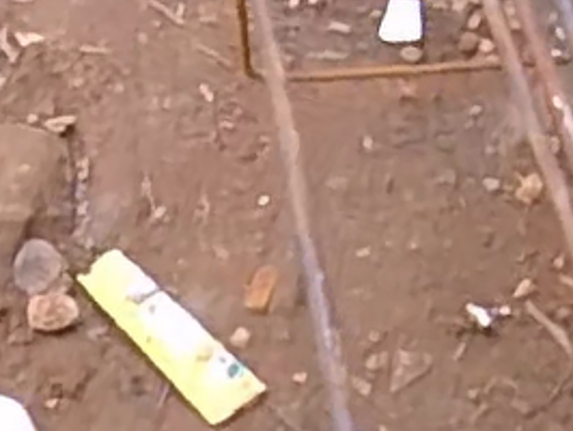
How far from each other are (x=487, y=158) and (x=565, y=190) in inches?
9.59

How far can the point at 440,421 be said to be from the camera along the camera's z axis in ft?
2.08

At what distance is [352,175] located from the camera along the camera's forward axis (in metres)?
0.72

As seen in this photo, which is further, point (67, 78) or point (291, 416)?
point (67, 78)

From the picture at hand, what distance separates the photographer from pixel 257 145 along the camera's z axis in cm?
73.9

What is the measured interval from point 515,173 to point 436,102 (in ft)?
0.22

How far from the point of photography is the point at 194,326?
0.65m

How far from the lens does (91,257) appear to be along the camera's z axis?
67.9 centimetres

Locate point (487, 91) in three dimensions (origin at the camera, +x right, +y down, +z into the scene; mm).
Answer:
(124, -76, 785)

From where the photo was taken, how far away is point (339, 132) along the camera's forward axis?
753 millimetres

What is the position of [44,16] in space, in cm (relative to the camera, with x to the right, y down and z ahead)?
(-15.0, -12.4, 78.5)

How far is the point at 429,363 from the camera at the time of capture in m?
0.65

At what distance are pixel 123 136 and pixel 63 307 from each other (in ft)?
0.39

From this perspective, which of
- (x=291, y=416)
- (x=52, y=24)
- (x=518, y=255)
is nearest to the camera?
(x=291, y=416)

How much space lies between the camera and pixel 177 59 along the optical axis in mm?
775

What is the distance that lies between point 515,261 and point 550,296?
0.03 meters

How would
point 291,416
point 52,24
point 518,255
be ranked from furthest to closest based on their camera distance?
point 52,24
point 518,255
point 291,416

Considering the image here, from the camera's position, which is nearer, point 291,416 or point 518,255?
point 291,416

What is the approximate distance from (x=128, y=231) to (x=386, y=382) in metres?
0.16

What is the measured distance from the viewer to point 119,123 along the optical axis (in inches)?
28.81

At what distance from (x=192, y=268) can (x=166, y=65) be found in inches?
5.94

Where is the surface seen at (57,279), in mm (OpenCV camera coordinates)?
(-119, 33, 662)
